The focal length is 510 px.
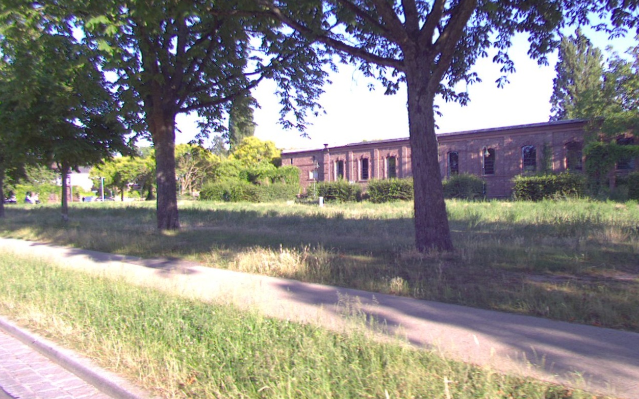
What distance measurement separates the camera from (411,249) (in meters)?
9.13

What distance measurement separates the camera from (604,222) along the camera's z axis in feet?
42.6

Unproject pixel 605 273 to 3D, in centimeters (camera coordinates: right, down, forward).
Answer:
(400, 102, 676)

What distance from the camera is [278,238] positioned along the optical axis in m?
13.7

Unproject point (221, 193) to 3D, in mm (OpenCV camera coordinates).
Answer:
(-10699, -665, 57799)

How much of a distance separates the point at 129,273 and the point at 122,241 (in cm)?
487

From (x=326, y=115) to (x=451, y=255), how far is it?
1101 cm

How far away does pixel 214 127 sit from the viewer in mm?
20525

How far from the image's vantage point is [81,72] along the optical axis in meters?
18.4

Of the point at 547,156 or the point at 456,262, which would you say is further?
the point at 547,156

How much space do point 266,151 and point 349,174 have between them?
16591 mm

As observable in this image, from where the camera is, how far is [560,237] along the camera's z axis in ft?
36.9

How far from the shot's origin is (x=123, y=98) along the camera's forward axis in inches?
633

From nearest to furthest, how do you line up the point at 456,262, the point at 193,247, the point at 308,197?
1. the point at 456,262
2. the point at 193,247
3. the point at 308,197

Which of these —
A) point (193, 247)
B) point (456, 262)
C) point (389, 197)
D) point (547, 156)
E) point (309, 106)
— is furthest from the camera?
point (547, 156)

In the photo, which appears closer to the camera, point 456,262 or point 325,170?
point 456,262

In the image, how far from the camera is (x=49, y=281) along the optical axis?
9208 millimetres

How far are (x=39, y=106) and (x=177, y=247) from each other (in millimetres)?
12141

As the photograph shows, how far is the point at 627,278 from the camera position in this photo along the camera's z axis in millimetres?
6293

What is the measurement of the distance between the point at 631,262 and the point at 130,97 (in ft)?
42.9

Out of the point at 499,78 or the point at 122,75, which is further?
the point at 122,75

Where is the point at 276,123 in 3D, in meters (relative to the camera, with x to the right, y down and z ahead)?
(-1.45, -2.59, 17.94)

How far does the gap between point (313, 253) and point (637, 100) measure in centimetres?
3805
